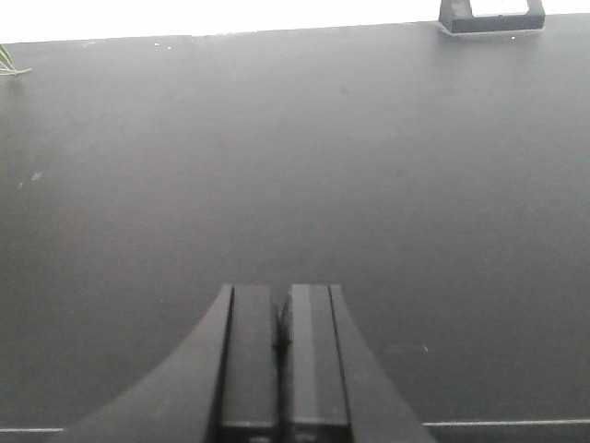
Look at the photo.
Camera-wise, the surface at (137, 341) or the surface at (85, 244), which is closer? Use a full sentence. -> Of the surface at (137, 341) and the surface at (85, 244), the one in front from the camera's view is the surface at (137, 341).
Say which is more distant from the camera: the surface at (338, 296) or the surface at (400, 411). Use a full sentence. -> In this photo, of the surface at (338, 296) and the surface at (400, 411), the more distant one is the surface at (338, 296).
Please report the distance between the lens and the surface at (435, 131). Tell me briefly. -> The surface at (435, 131) sits 475 mm from the camera.
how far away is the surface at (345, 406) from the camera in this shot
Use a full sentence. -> The surface at (345, 406) appears at a camera distance of 74 mm.
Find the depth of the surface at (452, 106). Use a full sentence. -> The camera is separated from the surface at (452, 106) by 520 mm.
